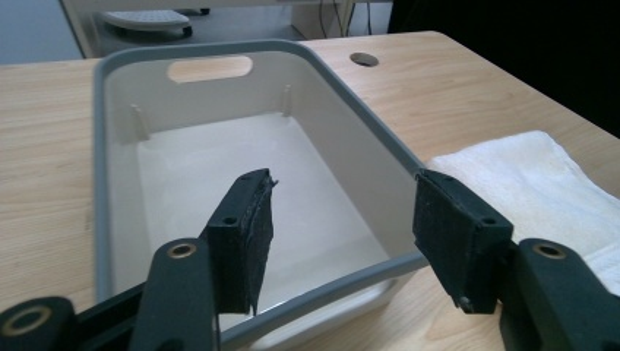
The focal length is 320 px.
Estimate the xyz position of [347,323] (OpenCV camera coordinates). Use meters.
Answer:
(0.026, 0.105, 0.225)

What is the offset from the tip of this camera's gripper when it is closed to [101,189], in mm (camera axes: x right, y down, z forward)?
(-123, 0, 59)

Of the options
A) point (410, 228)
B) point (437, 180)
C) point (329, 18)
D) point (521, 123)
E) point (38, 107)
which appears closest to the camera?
point (437, 180)

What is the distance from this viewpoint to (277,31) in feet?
6.365

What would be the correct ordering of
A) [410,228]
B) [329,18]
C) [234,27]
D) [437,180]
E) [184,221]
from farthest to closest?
[234,27] > [329,18] > [184,221] > [410,228] > [437,180]

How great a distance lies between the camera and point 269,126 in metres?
0.366

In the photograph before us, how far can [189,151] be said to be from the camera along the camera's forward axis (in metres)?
0.322

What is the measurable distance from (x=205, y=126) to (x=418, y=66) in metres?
0.376

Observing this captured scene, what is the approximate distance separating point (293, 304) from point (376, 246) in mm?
150

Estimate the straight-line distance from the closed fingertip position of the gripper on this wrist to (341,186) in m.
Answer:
0.200

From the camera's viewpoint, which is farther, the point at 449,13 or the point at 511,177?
the point at 449,13

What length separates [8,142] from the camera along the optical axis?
306 mm

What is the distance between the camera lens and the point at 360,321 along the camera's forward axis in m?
0.228

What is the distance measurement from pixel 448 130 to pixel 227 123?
0.278 meters

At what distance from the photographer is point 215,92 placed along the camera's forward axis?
13.25 inches

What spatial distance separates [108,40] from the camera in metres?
1.604

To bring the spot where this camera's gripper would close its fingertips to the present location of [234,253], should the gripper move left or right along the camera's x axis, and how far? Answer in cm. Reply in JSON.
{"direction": "left", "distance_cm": 2.7}

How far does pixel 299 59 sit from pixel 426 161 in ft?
0.596

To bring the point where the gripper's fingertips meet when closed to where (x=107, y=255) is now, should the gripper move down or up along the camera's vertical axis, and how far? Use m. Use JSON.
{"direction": "down", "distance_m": 0.030}

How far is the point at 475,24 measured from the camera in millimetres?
1131

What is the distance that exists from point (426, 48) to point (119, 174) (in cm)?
56.9

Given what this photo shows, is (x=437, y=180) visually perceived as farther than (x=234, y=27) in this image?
No

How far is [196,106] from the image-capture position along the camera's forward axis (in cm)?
33.7

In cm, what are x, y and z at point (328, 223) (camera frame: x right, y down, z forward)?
(1.6, 4.2, 28.3)

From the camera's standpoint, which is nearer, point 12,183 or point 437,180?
point 437,180

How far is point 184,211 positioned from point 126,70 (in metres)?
0.137

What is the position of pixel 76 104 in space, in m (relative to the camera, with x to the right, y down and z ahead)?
(-0.266, -0.081, 0.358)
